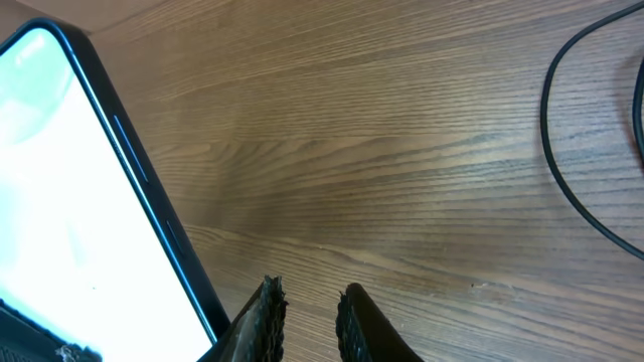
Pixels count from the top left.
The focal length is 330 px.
From where the picture was taken, pixel 540,279 is about 26.2 cm away.
The range from the camera to pixel 493,325 is 27.9 cm.
Measured from the camera, pixel 317,258 is 37.6 cm away.
The photo places pixel 244,99 at a depth of 45.0 cm.
The front-to-back separation from pixel 345,57 back to pixel 249,79 is 7.8 cm.
